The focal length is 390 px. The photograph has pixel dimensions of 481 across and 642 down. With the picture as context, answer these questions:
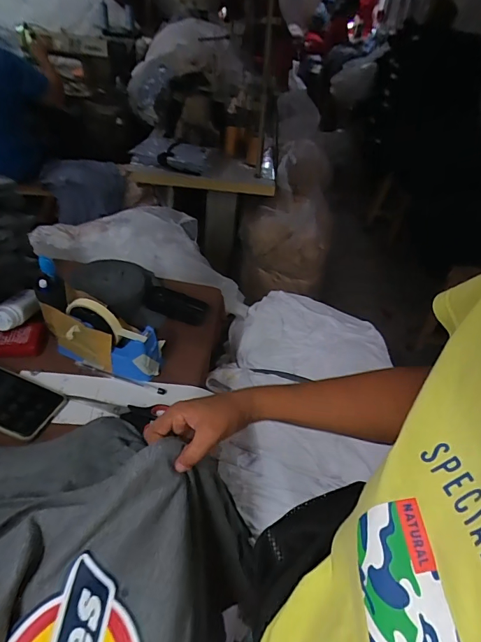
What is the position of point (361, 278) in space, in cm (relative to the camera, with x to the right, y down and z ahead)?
(61.0, -21.4, 198.2)

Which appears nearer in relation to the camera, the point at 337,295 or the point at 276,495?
the point at 276,495

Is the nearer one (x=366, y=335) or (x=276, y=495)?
(x=276, y=495)

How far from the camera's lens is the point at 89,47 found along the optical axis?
173.0cm

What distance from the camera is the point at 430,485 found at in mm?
205

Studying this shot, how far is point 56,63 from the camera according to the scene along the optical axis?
196.5cm

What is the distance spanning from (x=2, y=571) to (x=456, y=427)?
0.411 meters

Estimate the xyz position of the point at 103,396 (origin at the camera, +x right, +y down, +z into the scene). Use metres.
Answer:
(-0.197, 0.109, 0.562)

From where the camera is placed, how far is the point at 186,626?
362 mm

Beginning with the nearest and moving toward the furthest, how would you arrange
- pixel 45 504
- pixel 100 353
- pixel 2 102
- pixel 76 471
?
pixel 45 504, pixel 76 471, pixel 100 353, pixel 2 102

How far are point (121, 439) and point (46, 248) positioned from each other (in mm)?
539

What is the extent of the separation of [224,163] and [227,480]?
1079mm

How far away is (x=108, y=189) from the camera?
5.683ft

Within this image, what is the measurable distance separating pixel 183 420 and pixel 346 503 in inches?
7.18

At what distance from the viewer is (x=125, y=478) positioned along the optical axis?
0.383 meters

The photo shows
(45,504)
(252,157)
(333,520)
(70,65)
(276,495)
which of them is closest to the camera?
(333,520)

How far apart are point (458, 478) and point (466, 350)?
7.4 centimetres

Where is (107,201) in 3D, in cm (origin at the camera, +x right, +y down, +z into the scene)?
(-59.0, -52.8, 173.8)

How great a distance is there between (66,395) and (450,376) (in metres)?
0.498

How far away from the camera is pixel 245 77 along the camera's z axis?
1.659m

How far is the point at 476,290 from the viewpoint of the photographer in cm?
27.0

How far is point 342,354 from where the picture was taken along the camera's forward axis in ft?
2.780

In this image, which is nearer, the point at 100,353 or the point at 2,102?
the point at 100,353
